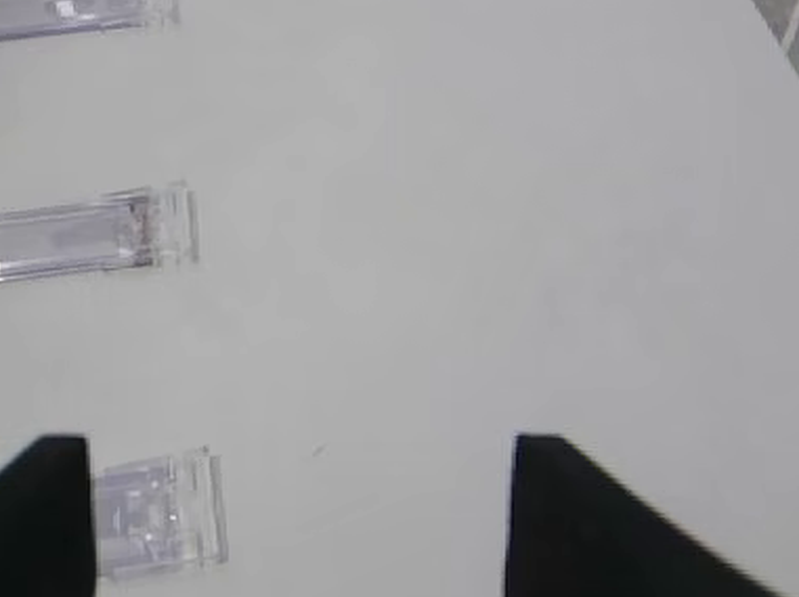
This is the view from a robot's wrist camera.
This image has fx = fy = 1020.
> How far must I push the gripper forward so the fingertips line up with the lettuce rack at pixel (x=149, y=510)?
7.4 in
> Up or down, going by the wrist camera, to point the end effector at the lettuce rack at pixel (x=149, y=510)?
Down
> is the gripper right of the lettuce rack at pixel (x=149, y=510)
Yes
